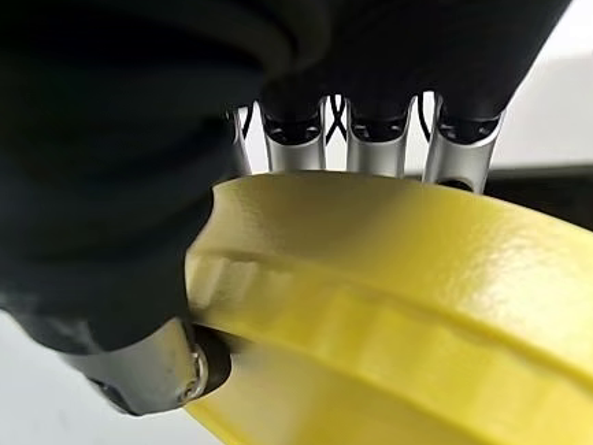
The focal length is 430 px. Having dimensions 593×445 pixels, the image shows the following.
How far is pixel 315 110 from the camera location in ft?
0.391

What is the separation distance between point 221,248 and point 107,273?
2.7cm

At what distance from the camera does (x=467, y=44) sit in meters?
0.083

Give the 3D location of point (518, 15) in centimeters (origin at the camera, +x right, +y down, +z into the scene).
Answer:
(3.6, -3.3, 7.2)

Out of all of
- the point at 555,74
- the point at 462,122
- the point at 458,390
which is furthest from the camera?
the point at 555,74

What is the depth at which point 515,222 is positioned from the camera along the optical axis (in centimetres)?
6.7

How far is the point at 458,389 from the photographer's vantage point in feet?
0.206

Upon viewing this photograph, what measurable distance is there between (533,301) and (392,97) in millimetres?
61

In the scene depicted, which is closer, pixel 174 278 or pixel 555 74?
pixel 174 278

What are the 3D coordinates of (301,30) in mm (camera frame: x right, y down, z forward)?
(1, -27, 65)

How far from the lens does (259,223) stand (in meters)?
0.087

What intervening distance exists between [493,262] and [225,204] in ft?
0.176

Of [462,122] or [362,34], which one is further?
[462,122]

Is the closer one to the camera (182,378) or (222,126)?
(222,126)

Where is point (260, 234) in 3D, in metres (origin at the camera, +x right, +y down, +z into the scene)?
(-0.007, 0.003, 0.086)

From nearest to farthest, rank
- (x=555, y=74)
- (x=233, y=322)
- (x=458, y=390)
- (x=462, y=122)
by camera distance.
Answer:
(x=458, y=390) → (x=233, y=322) → (x=462, y=122) → (x=555, y=74)

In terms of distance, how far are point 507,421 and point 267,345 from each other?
45 millimetres

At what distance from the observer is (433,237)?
73 mm

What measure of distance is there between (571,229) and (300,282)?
0.154 feet

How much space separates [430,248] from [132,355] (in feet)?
0.184

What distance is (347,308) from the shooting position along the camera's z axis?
7.7 centimetres

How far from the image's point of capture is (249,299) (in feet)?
0.273

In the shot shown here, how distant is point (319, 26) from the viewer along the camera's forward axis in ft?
0.215
